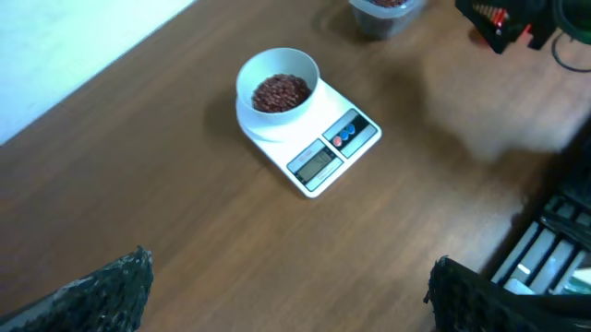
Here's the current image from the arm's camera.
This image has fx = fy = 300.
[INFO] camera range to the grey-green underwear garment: no grey-green underwear garment visible
[INFO] lens-to-scale distance: 44.6 cm
